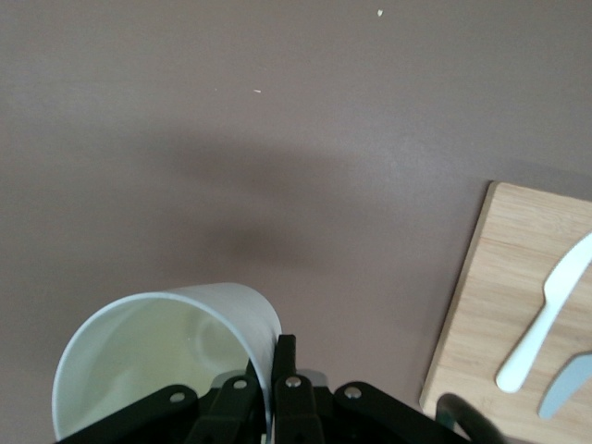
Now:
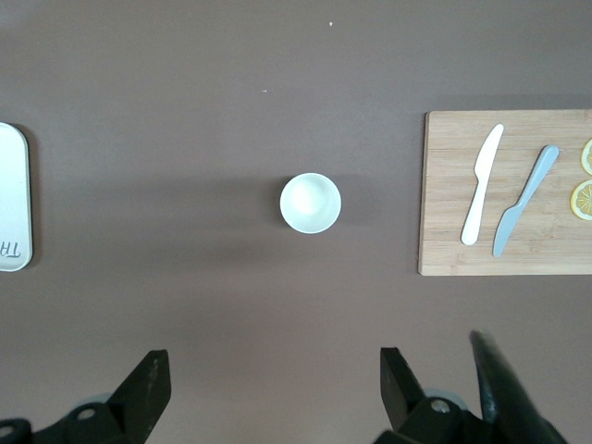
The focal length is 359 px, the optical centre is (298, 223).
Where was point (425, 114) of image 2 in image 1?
[490, 183]
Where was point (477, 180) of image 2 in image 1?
[544, 302]
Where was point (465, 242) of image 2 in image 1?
[500, 386]
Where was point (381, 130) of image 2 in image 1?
[416, 190]
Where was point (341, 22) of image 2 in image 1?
[397, 16]
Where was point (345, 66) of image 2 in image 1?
[386, 82]
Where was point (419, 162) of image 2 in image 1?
[461, 250]
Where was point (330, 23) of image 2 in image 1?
[380, 12]
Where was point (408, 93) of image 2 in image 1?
[471, 146]
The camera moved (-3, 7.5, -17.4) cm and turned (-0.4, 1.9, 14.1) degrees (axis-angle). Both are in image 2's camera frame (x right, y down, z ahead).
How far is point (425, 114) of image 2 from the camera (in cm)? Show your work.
In image 1: (490, 183)
Lens distortion: small
Corrected for the turn = (490, 183) rotated by (0.4, -1.9, -14.1) degrees = (460, 138)
Disparity in x = 460 - 425 = 35 px
Pixels from centre = 460 - 298 = 162 px
Depth = (focal length × move right - pixels from centre × move ahead) / disparity = (359 × (-3) - 162 × (-17.4)) / 35 = (-1077 - (-2818.8)) / 35 = 1741.8 / 35 = 49.8 cm
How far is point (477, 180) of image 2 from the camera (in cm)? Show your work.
In image 1: (544, 302)
Lens distortion: small
Corrected for the turn = (544, 302) rotated by (0.4, -1.9, -14.1) degrees = (538, 238)
Disparity in x = 538 - 477 = 61 px
Pixels from centre = 538 - 298 = 240 px
Depth = (focal length × move right - pixels from centre × move ahead) / disparity = (359 × (-3) - 240 × (-17.4)) / 61 = (-1077 - (-4176)) / 61 = 3099 / 61 = 50.8 cm
